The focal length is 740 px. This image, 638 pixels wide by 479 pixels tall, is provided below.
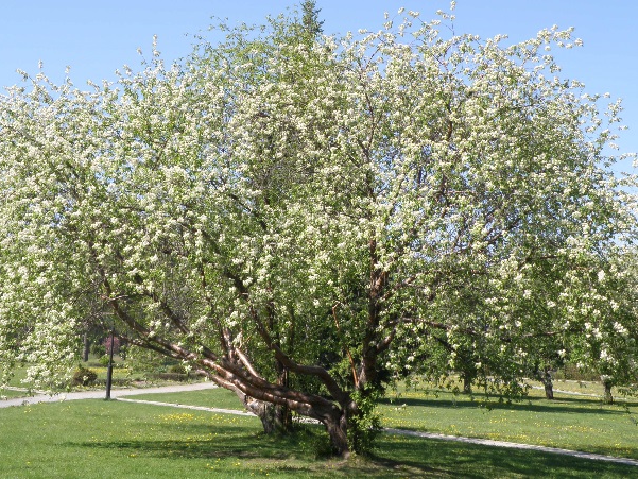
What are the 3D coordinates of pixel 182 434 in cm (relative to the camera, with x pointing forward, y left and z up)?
(2747, 507, -724)

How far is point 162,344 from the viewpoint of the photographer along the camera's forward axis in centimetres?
2002

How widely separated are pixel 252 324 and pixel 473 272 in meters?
5.49

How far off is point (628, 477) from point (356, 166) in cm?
1215

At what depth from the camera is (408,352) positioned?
18.5 meters

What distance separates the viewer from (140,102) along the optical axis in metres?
20.1

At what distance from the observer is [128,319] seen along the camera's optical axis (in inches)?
782

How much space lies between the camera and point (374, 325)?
1958 centimetres

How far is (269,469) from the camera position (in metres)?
19.4

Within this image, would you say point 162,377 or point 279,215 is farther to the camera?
point 162,377

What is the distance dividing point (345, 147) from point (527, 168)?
4.55m

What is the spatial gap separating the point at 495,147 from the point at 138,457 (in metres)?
12.9

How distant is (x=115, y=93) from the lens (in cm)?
2084

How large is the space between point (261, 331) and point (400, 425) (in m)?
17.7

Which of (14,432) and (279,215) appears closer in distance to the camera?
(279,215)

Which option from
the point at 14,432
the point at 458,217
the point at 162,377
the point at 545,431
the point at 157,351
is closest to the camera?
the point at 458,217

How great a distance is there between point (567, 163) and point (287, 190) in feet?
24.4

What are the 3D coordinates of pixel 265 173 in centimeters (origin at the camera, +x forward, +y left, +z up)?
(2067, 148, 184)

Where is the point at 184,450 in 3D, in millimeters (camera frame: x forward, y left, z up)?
(22781, 4143, -6491)

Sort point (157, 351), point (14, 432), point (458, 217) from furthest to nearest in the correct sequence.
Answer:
point (14, 432), point (157, 351), point (458, 217)

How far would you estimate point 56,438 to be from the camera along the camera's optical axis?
24.8m

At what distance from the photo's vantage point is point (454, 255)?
664 inches

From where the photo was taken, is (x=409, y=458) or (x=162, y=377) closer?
(x=409, y=458)
